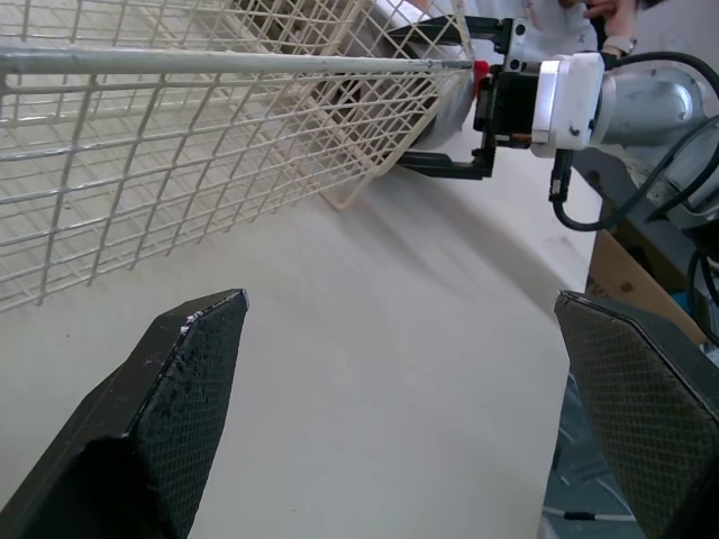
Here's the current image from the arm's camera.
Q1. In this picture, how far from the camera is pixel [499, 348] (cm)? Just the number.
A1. 27.9

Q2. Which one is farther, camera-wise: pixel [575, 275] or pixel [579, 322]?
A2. pixel [575, 275]

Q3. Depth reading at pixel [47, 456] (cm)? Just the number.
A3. 5.5

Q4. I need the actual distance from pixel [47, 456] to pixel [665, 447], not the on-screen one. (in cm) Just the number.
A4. 8.5

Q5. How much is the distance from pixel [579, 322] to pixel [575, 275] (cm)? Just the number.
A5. 37.2

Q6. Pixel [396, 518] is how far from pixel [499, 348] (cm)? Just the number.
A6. 13.9

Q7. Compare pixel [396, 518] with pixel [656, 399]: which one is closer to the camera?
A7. pixel [656, 399]

